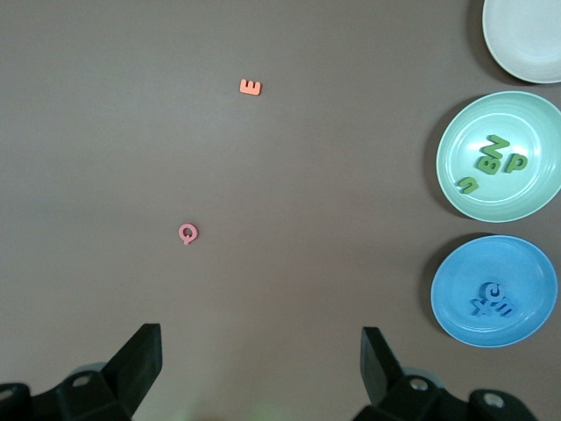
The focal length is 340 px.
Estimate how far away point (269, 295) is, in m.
0.62
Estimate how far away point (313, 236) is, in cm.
58.8
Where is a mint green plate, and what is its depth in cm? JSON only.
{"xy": [522, 118], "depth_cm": 51.6}
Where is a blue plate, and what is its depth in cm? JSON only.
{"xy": [493, 294], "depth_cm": 57.1}
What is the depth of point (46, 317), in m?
0.67
